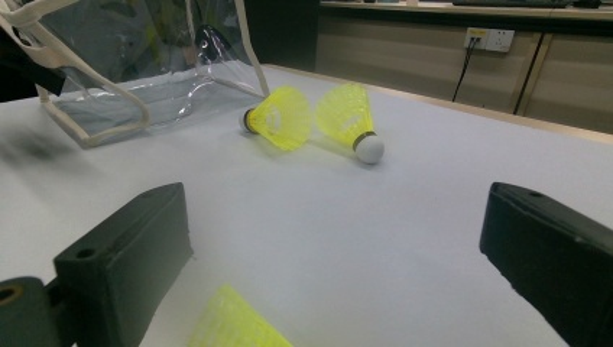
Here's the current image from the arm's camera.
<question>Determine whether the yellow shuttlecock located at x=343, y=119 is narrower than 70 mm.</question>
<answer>Yes</answer>
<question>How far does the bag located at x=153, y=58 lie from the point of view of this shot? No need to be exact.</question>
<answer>40 cm</answer>
